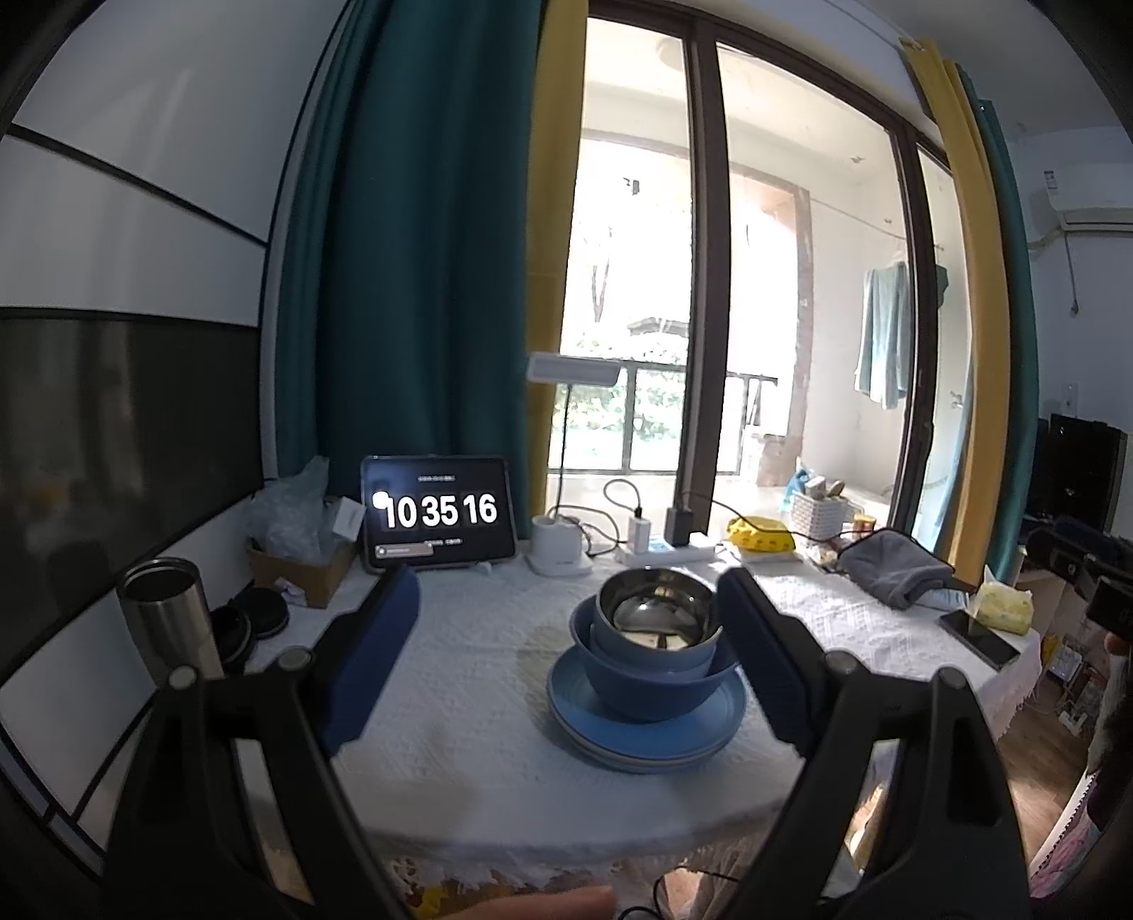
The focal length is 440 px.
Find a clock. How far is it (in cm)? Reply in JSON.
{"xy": [430, 509], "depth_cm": 66.5}
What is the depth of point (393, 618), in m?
0.098
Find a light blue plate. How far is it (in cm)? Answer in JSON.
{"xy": [678, 742], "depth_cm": 31.8}
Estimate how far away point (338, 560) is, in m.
0.522
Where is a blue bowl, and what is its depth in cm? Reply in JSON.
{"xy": [635, 694], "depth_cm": 30.8}
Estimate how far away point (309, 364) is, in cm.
61.6
